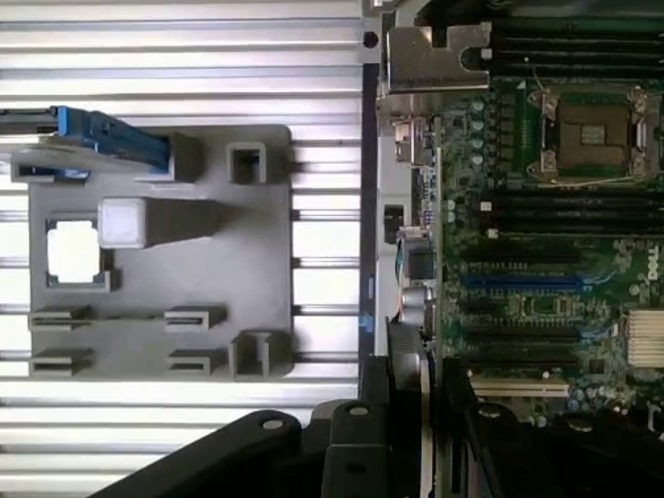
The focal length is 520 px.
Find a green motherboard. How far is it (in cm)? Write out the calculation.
Position in the image: (601, 185)
Opposite edges: (603, 21), (603, 407)
Apparent span = 407 - 21 = 386 px
Actual span ~ 30.2 cm
Depth = focal length * actual span / apparent span = 520 * 30.2 / 386 = 40.7 cm
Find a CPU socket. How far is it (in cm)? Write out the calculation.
Position in the image: (598, 128)
Opposite edges: (544, 133), (656, 135)
Apparent span = sqrt((656 - 544)**2 + (135 - 133)**2) = 112 px
Actual span ~ 8.3 cm
Depth = focal length * actual span / apparent span = 520 * 8.3 / 112 = 38.5 cm
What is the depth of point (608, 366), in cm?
40.5
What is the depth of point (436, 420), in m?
0.131
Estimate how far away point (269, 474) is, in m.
0.094
